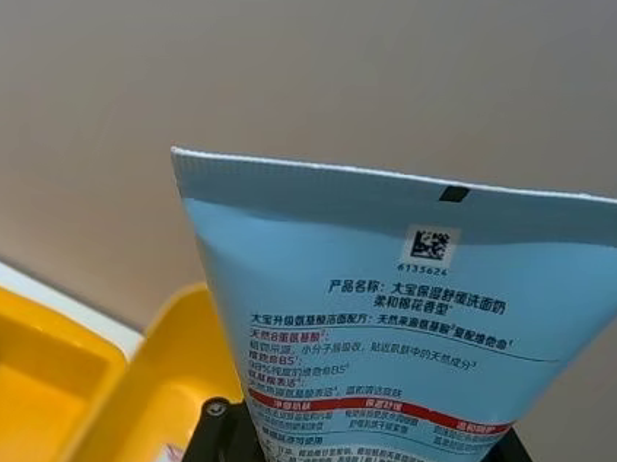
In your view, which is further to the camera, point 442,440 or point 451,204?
point 442,440

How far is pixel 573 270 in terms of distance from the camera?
0.083m

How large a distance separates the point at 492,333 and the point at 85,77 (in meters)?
0.244

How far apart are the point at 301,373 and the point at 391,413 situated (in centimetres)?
1.9

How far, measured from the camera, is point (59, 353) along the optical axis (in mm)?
337

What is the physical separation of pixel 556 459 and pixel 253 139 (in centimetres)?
28.3

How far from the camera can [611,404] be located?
310mm

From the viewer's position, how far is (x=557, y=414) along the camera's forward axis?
0.330m

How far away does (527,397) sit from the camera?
0.099 m

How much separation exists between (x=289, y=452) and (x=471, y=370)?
0.043m

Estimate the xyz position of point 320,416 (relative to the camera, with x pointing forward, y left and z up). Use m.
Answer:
(0.107, -0.002, -0.035)

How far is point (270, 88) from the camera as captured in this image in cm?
24.4

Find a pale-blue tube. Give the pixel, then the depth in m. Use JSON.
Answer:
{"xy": [428, 319], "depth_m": 0.091}

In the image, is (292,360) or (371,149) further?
(371,149)

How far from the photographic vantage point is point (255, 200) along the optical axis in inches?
3.19

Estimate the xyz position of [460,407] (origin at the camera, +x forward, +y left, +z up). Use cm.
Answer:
(10.2, -2.7, -3.2)

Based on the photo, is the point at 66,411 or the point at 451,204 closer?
the point at 451,204

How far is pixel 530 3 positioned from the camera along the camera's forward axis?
0.189 m
